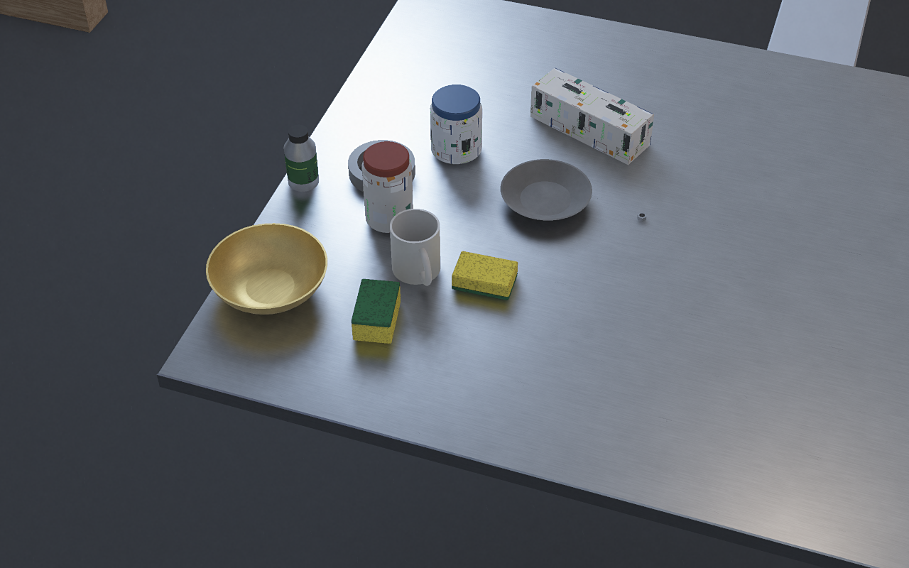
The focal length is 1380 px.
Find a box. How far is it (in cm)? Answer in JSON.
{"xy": [591, 116], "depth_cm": 218.2}
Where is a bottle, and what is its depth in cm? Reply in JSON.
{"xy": [301, 160], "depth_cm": 210.8}
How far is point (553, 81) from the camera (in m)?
2.242
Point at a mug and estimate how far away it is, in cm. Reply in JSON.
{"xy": [415, 246], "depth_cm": 195.6}
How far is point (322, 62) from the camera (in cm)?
385.7
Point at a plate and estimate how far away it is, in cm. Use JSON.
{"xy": [546, 189], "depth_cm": 214.8}
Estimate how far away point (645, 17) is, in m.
3.998
